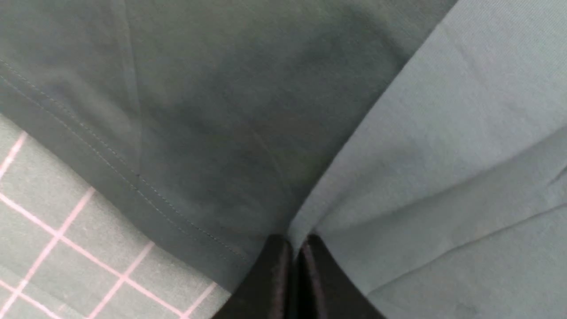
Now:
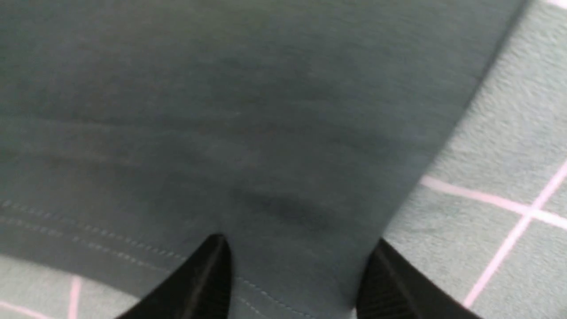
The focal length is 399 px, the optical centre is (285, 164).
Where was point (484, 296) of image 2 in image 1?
out of view
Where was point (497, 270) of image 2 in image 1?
out of view
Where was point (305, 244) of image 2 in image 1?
out of view
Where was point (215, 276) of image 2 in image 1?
on the gripper
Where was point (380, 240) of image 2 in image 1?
on the gripper
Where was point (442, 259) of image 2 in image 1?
out of view
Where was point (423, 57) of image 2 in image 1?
out of view
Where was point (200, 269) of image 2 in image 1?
on the gripper
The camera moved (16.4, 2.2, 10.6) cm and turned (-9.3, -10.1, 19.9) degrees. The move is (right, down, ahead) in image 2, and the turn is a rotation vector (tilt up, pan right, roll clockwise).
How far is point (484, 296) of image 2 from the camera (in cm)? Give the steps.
Match in image 1: out of view, so can't triangulate
Estimated depth: about 12.1 cm
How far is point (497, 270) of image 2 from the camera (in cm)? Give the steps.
Match in image 1: out of view, so can't triangulate
Estimated depth: about 11.6 cm
